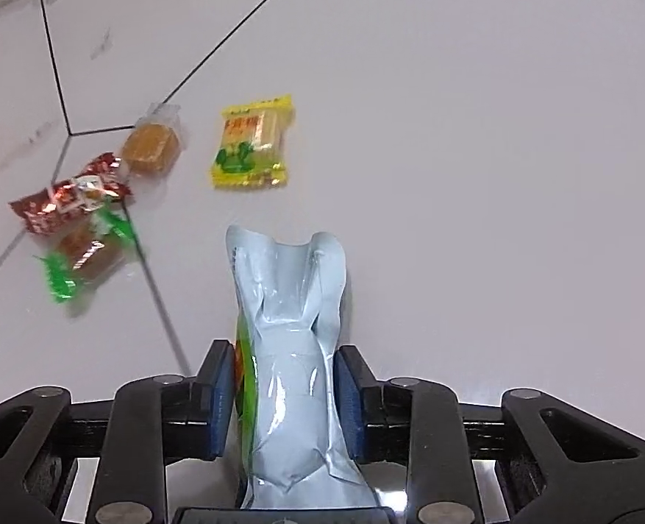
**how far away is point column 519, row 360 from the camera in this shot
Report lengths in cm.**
About 17.4 cm.

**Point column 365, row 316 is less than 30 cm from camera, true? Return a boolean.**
true

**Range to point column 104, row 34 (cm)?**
About 30.2 cm.

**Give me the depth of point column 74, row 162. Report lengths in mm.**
Point column 74, row 162 sits about 252 mm away.

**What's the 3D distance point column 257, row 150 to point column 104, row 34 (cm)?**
Roughly 16.8 cm.

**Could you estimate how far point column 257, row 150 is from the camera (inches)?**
About 8.6 in from the camera.

